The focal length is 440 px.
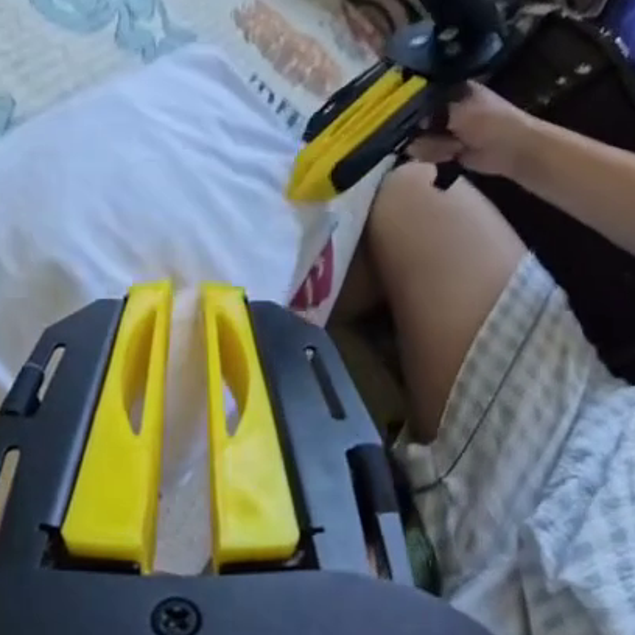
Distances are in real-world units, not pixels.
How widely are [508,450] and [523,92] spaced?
2.871 feet

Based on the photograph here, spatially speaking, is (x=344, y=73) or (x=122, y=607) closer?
(x=122, y=607)

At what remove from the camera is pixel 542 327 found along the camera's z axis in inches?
20.38

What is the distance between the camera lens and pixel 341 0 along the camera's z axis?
102.8 centimetres

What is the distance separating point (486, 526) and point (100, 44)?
2.074 feet

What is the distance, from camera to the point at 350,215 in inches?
21.65

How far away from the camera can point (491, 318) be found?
53.1cm

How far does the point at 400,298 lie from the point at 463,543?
326mm

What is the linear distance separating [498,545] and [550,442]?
0.390ft

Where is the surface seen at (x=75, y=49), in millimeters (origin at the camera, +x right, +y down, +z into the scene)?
(-217, -258, 319)

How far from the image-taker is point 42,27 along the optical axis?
30.0cm

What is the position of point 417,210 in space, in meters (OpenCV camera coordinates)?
(0.150, -0.150, 0.628)

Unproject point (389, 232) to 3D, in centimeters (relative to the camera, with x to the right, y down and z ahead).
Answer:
(10.9, -12.1, 64.0)

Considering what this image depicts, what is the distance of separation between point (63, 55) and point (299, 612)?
0.44 metres

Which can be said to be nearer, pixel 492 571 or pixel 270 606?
pixel 270 606

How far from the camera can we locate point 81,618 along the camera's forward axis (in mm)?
43

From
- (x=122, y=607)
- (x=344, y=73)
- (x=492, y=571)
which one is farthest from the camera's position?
(x=344, y=73)

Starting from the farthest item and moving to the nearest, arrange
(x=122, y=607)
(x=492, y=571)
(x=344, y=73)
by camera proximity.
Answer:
(x=344, y=73)
(x=492, y=571)
(x=122, y=607)

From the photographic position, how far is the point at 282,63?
23.01 inches

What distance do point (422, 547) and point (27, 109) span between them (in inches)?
22.14

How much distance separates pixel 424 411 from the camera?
1.849 feet

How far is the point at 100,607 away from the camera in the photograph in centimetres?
4.5
